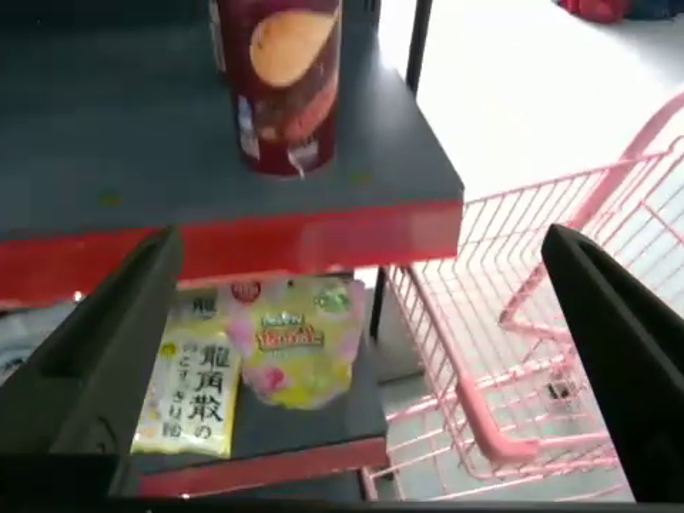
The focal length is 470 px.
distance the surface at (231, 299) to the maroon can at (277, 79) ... 13 inches.
